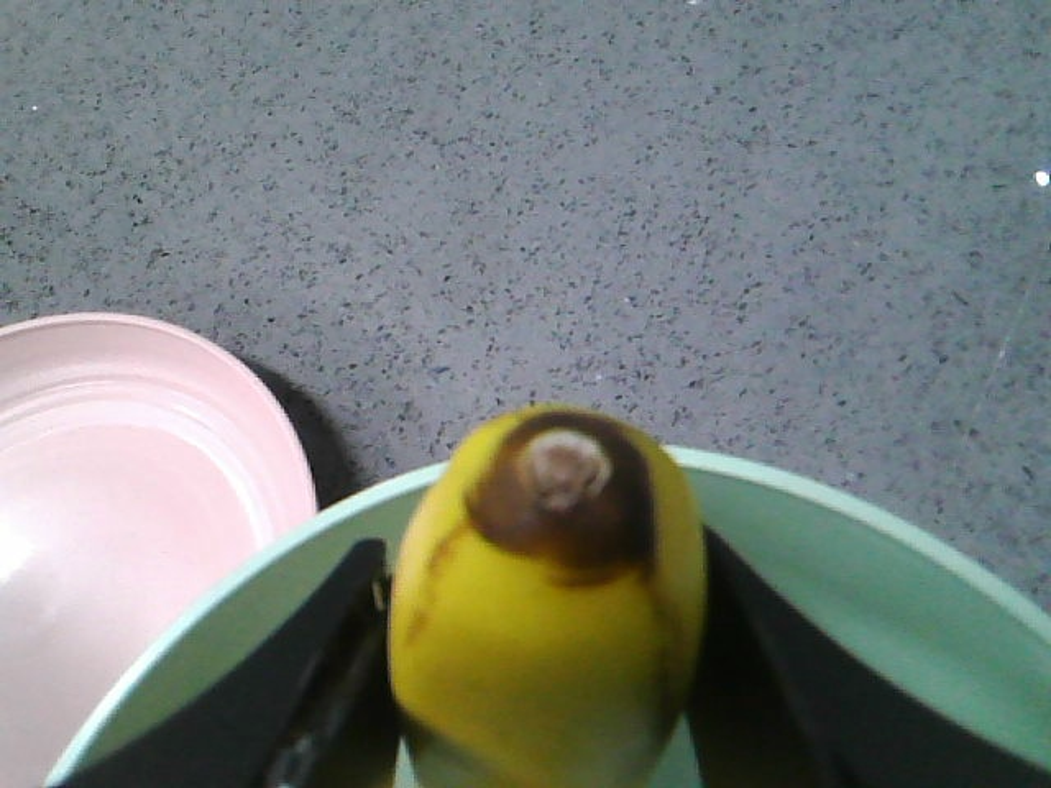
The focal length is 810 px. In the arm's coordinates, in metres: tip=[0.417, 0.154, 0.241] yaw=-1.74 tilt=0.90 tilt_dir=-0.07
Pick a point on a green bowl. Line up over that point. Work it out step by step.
Green bowl: at (892, 595)
Spot straight below the gripper: (541, 596)
Error right in the picture ~ 0.058 m
Error up in the picture ~ 0.009 m
Picture right, in the arm's axes = (cos(yaw), sin(yaw)) = (cos(-1.74), sin(-1.74)) = (-0.168, -0.986)
Picture up, in the arm's axes = (-sin(yaw), cos(yaw)) = (0.986, -0.168)
Move = error right * picture right + error up * picture up = 0.058 * (-0.168, -0.986) + 0.009 * (0.986, -0.168) = (-0.001, -0.059) m
Goal = tip + move = (0.417, 0.154) + (-0.001, -0.059) = (0.416, 0.095) m
Distance to move = sqrt((-0.001)**2 + (-0.059)**2) = 0.059 m
Already lined up (within 0.02 m)? 0.059 >= 0.02, so no
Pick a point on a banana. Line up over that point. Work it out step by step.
Banana: at (549, 595)
Spot straight below the gripper: (541, 596)
Error right in the picture ~ 0.005 m
Error up in the picture ~ -0.011 m
Picture right, in the arm's axes = (cos(yaw), sin(yaw)) = (cos(-1.74), sin(-1.74)) = (-0.168, -0.986)
Picture up, in the arm's axes = (-sin(yaw), cos(yaw)) = (0.986, -0.168)
Move = error right * picture right + error up * picture up = 0.005 * (-0.168, -0.986) + (-0.011) * (0.986, -0.168) = (-0.012, -0.003) m
Goal = tip + move = (0.417, 0.154) + (-0.012, -0.003) = (0.405, 0.151) m
Distance to move = sqrt((-0.012)**2 + (-0.003)**2) = 0.012 m
Already lined up (within 0.02 m)? 0.012 < 0.02, so yes
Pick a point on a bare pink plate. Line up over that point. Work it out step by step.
Bare pink plate: at (155, 463)
Spot straight below the gripper: (541, 596)
Error right in the picture ~ -0.142 m
Error up in the picture ~ 0.082 m
Picture right, in the arm's axes = (cos(yaw), sin(yaw)) = (cos(-1.74), sin(-1.74)) = (-0.168, -0.986)
Picture up, in the arm's axes = (-sin(yaw), cos(yaw)) = (0.986, -0.168)
Move = error right * picture right + error up * picture up = -0.142 * (-0.168, -0.986) + 0.082 * (0.986, -0.168) = (0.105, 0.126) m
Goal = tip + move = (0.417, 0.154) + (0.105, 0.126) = (0.522, 0.280) m
Distance to move = sqrt(0.105**2 + 0.126**2) = 0.164 m
Already lined up (within 0.02 m)? 0.164 >= 0.02, so no
